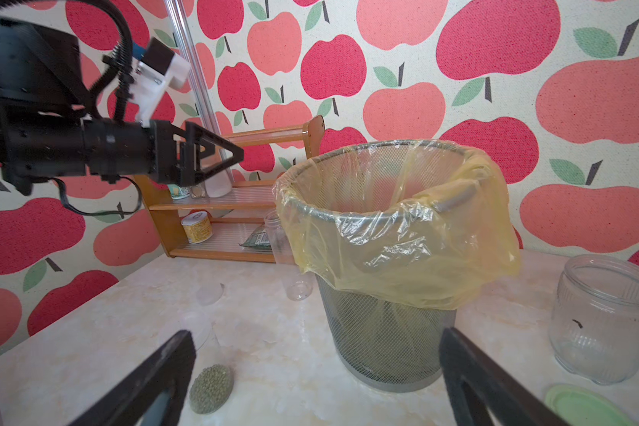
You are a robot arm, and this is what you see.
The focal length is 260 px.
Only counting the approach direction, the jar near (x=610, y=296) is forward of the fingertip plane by 14.0cm.
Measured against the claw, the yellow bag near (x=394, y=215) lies right.
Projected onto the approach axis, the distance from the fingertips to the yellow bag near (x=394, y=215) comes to 12.8cm.
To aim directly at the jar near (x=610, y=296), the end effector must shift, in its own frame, down.
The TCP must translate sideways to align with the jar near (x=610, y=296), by 31.4cm to the right.
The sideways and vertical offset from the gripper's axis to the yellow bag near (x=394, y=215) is 6.8cm to the right and 2.1cm down.
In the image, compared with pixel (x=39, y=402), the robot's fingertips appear higher.
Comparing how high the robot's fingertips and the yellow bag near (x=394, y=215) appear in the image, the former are lower.
